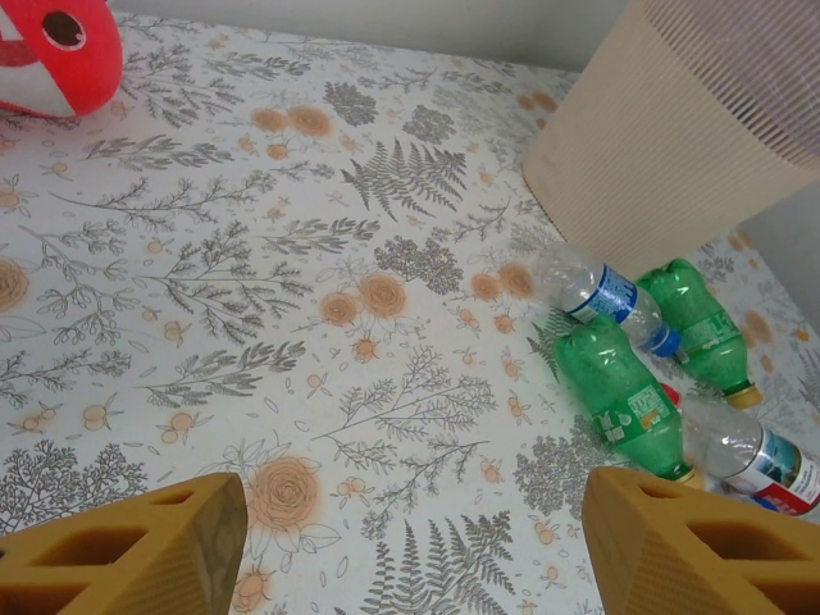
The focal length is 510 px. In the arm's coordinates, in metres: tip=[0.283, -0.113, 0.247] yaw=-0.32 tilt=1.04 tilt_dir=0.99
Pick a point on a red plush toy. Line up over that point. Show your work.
Red plush toy: at (60, 48)
Where the gripper would land: (248, 575)
Offset right in the image ≈ -0.171 m
Offset up in the image ≈ 0.294 m
Image right, in the arm's axes = (cos(yaw), sin(yaw)) = (cos(-0.32), sin(-0.32)) = (0.949, -0.315)
Image up, in the arm's axes = (-sin(yaw), cos(yaw)) = (0.315, 0.949)
Move = offset right × image right + offset up × image up = -0.171 × (0.949, -0.315) + 0.294 × (0.315, 0.949) = (-0.070, 0.333) m
New position = tip + move = (0.283, -0.113) + (-0.070, 0.333) = (0.213, 0.220) m
Distance to move = √((-0.070)² + 0.333²) = 0.340 m
Already lined up (within 0.02 m)? 0.340 ≥ 0.02, so no
